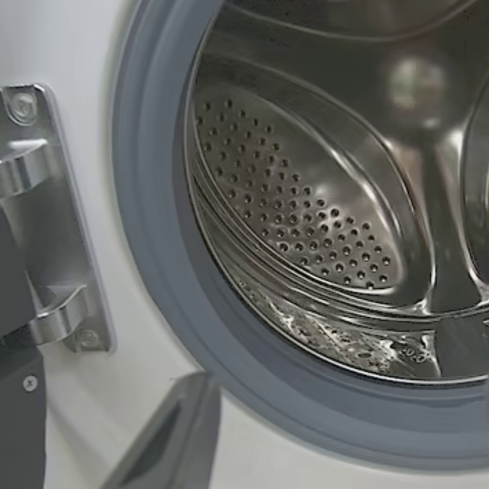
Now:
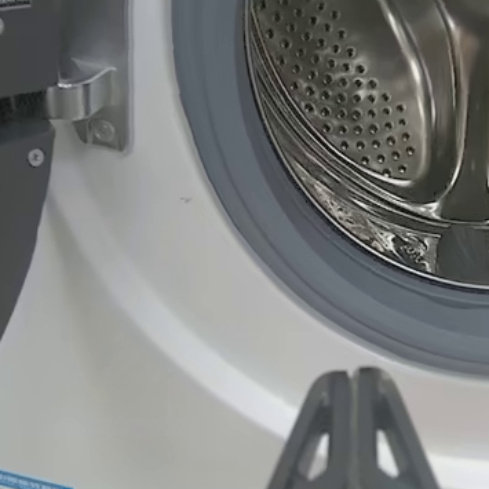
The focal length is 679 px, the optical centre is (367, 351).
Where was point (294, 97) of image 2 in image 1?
[268, 241]
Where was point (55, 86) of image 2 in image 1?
[36, 317]
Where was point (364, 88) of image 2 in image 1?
[328, 218]
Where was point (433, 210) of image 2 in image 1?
[423, 307]
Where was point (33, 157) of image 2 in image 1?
[28, 384]
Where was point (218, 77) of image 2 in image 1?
[176, 269]
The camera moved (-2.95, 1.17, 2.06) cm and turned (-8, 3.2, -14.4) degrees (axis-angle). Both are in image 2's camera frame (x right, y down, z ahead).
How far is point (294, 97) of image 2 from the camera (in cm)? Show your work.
In image 1: (268, 241)
Lens distortion: small
Without the rotation = (268, 241) rotated by (8, -3.2, 14.4) degrees = (269, 113)
Disparity in x = 269 - 294 = -25 px
Pixels from centre = 269 - 367 = -98 px
Depth = (focal length · move right - pixels from centre · move ahead) / disparity = (679 · (-2.95) - (-98) · 2.06) / (-25) = (-2003.05 - (-201.88)) / (-25) = -1801.17 / (-25) = 72.0 cm
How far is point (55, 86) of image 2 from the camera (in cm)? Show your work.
In image 1: (36, 317)
Lens distortion: small
Without the rotation = (36, 317) rotated by (8, -3.2, 14.4) degrees = (11, 128)
Disparity in x = 11 - 55 = -44 px
Pixels from centre = 11 - 367 = -356 px
Depth = (focal length · move right - pixels from centre · move ahead) / disparity = (679 · (-2.95) - (-356) · 2.06) / (-44) = (-2003.05 - (-733.36)) / (-44) = -1269.69 / (-44) = 28.9 cm
